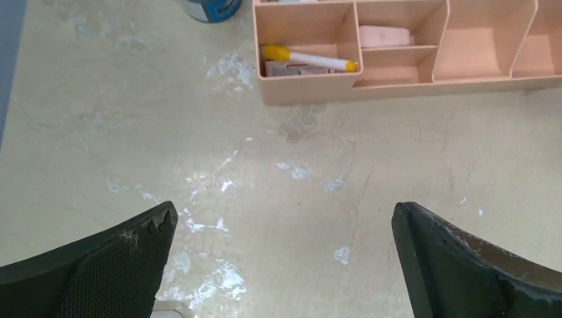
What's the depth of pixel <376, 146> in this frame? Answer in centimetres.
36.4 cm.
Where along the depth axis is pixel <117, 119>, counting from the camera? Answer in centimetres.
36.7 cm.
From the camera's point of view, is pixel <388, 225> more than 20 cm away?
Yes.
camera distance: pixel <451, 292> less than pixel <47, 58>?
Yes.
